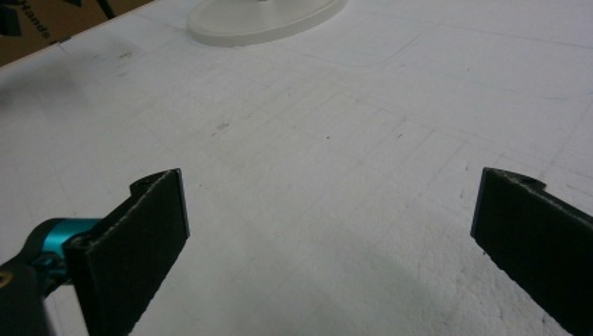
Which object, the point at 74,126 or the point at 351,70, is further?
the point at 74,126

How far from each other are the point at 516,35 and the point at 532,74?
0.058 meters

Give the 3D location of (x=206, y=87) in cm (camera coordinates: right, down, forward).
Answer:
(-8.2, -7.3, 27.6)

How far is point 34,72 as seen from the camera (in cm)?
39.2

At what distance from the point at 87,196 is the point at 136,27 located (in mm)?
340

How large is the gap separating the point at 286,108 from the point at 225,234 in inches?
4.30

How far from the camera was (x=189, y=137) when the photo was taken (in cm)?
22.7

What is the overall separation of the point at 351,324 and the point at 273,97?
17.6 cm

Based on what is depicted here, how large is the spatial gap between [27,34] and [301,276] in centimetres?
202.2

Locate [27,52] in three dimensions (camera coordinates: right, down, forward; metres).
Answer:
(-1.352, -0.581, 1.518)

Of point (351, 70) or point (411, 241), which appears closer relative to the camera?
point (411, 241)

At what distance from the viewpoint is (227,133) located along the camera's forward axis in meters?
0.222

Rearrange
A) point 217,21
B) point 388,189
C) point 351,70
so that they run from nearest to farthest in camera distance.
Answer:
point 388,189, point 351,70, point 217,21

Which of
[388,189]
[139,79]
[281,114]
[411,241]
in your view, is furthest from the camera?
[139,79]

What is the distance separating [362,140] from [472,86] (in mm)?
89

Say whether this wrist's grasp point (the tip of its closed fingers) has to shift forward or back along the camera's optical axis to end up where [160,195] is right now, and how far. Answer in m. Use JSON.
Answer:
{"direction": "back", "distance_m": 0.035}

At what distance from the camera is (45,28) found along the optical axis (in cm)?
151.8

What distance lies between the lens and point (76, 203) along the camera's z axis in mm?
201

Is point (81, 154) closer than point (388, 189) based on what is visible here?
No

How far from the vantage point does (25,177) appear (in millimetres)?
233

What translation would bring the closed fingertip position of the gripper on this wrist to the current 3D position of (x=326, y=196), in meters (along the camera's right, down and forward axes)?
(0.008, 0.007, 0.053)

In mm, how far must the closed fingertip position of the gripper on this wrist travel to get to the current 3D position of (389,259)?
51

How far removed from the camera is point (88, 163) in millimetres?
230

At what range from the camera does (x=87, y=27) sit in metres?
1.617

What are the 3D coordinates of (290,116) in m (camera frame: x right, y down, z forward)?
(-0.004, -0.037, 0.221)

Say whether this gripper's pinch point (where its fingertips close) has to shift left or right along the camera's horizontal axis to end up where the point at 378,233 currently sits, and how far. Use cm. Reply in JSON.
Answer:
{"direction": "right", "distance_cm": 3.0}

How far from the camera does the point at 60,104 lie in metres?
0.312
